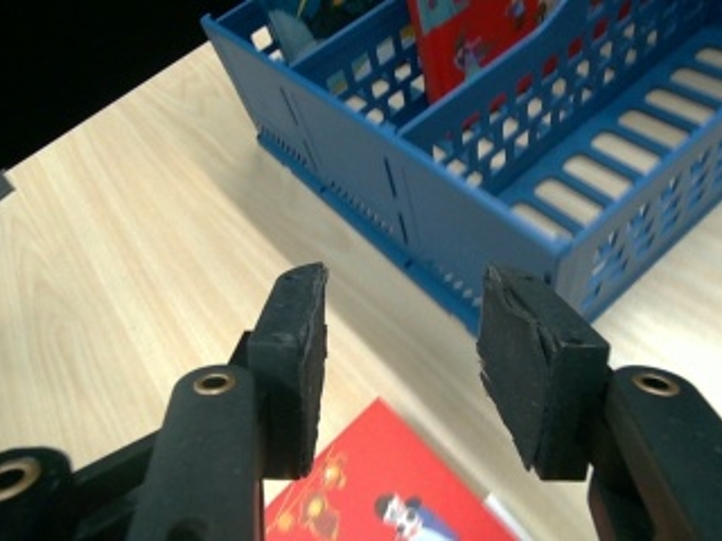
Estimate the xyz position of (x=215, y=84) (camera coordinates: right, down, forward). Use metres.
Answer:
(-0.124, -0.158, 0.415)

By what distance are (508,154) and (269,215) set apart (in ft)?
0.491

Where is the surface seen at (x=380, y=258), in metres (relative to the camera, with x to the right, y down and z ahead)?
(0.011, -0.007, 0.275)

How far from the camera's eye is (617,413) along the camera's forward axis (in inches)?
2.55

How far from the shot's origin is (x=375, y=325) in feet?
0.830

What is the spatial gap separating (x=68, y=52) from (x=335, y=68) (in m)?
0.659

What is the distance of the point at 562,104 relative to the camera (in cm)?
25.7

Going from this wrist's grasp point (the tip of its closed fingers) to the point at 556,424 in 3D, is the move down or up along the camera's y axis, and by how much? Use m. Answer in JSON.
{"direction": "down", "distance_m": 0.017}

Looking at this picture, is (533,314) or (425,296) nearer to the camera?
(533,314)

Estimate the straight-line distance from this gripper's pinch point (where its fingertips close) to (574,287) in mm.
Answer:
91

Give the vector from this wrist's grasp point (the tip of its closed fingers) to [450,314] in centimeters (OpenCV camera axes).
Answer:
(3.6, 1.6, 13.4)

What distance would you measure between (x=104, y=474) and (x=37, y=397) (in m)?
0.270

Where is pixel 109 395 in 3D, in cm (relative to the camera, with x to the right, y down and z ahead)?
(-13.8, 6.9, 26.8)

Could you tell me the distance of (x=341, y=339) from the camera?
0.831 feet

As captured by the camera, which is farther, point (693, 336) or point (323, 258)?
point (323, 258)

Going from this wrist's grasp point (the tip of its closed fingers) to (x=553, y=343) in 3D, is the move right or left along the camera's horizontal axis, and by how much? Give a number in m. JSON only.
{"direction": "right", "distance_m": 0.019}

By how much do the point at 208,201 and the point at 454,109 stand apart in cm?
19.3

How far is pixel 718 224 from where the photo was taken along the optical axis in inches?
9.41

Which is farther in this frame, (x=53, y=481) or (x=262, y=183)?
(x=262, y=183)

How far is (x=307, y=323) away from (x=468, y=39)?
247 millimetres

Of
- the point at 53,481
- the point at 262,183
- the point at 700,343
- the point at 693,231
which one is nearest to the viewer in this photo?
the point at 53,481

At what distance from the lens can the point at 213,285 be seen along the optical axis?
293mm

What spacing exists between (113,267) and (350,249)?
6.38 inches

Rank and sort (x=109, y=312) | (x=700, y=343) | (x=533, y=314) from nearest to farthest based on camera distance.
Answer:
(x=533, y=314) < (x=700, y=343) < (x=109, y=312)

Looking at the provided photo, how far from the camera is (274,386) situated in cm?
7.2

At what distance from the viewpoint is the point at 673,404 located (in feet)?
0.204

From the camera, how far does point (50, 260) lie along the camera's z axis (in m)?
0.341
